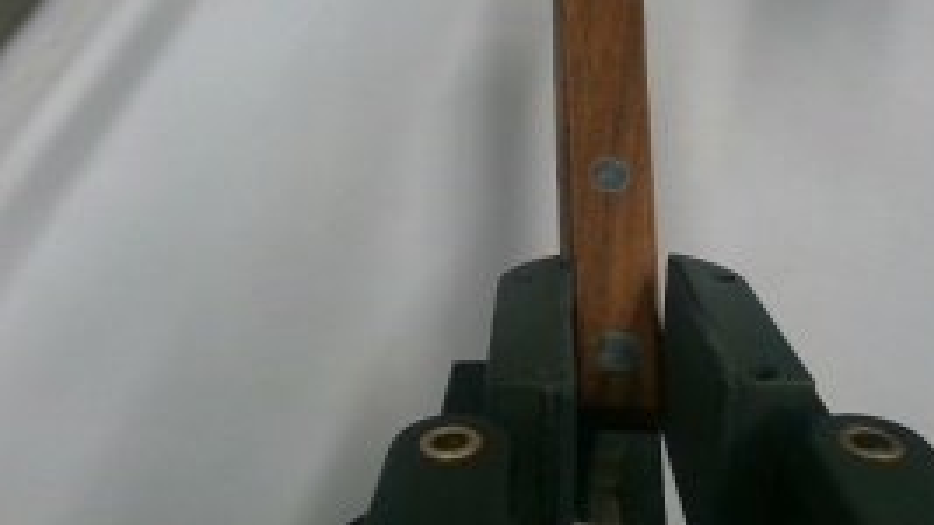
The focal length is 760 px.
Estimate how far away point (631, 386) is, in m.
0.091
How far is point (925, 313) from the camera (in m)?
0.158
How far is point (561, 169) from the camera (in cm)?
10.4
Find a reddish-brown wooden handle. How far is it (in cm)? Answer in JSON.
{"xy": [606, 152], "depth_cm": 10.4}
